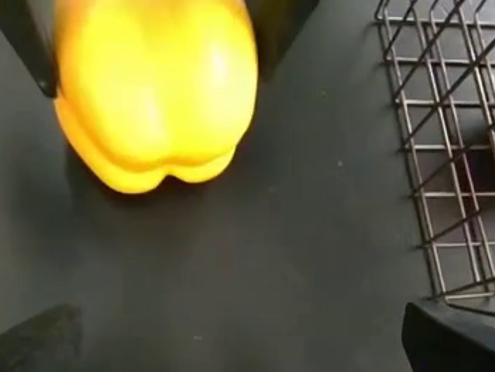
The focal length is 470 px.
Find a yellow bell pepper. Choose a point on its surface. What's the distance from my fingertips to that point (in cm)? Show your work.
Where the fingertips would meet: at (256, 331), depth ≈ 10.9 cm
Yellow bell pepper: at (153, 51), depth ≈ 14.8 cm
Forward = object depth - fingertip depth = 14.8 - 10.9 = 3.9 cm
Right of the fingertips ≈ -2.9 cm
Down from the fingertips ≈ -8.3 cm
Straight-line distance = √(forward² + right² + down²) = √(3.9² + (-2.9)² + (-8.3)²) = 9.6 cm
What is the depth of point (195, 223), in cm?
20.9
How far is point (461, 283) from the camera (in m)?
0.22
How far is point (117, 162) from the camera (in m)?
0.16
